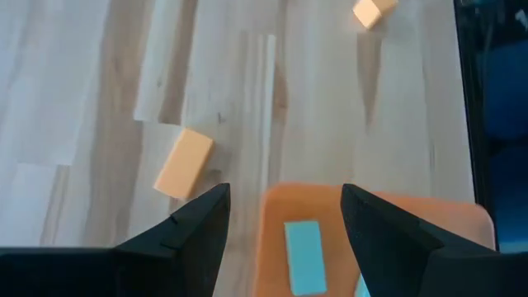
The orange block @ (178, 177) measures 3 cm across.
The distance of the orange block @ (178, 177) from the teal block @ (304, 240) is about 12 cm.
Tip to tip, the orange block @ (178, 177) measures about 6 cm.
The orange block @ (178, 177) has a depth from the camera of 24 cm.
